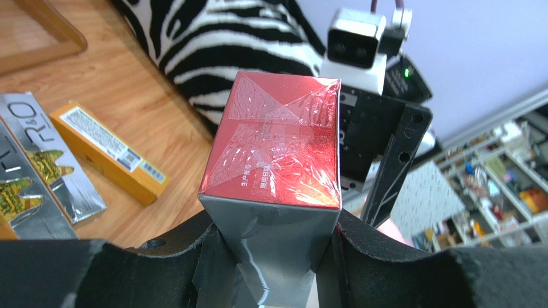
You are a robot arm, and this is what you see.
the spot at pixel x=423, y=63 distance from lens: 69.4 cm
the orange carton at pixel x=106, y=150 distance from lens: 40.6 cm
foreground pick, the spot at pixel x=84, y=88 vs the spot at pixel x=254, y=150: The spot at pixel x=254, y=150
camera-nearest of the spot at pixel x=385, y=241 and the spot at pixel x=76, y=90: The spot at pixel x=385, y=241
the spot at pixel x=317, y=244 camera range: 9.5 cm
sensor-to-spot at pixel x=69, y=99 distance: 44.8 cm
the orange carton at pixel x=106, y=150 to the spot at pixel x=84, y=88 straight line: 15.9 cm
